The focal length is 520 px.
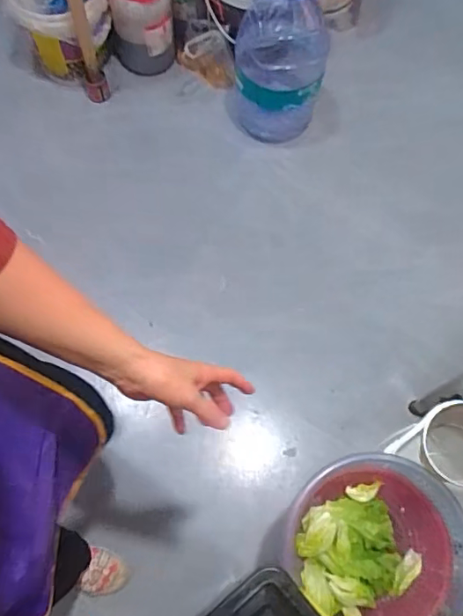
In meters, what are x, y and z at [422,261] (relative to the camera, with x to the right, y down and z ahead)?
(0.556, -0.132, 1.507)

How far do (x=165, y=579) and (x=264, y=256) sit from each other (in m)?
0.858

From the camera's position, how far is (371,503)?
932 millimetres

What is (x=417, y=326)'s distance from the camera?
4.575 ft

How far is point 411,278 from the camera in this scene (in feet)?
4.833

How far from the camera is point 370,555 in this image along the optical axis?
2.901ft

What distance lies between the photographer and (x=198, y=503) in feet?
3.866

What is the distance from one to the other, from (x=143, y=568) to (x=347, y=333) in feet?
2.494

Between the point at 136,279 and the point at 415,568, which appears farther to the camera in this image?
the point at 136,279

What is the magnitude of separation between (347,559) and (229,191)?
1.039 m

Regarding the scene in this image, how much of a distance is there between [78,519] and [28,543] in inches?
22.95

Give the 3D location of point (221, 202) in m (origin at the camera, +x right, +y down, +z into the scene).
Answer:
(-0.028, -0.305, 1.532)

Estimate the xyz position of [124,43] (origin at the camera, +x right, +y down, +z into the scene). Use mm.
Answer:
(-339, -840, 1703)

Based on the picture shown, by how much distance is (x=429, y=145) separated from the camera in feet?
5.456

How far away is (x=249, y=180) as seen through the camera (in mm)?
1533

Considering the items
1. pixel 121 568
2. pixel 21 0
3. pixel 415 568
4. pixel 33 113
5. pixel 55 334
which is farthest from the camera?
pixel 33 113

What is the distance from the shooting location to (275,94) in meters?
1.474

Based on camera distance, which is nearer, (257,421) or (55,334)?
(55,334)

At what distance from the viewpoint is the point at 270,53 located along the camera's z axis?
4.858 feet

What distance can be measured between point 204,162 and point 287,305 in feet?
1.700

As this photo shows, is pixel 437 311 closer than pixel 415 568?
No

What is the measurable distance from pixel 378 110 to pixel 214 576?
54.94 inches

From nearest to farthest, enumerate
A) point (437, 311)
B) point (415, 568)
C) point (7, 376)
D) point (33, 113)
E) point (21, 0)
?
1. point (7, 376)
2. point (415, 568)
3. point (437, 311)
4. point (21, 0)
5. point (33, 113)
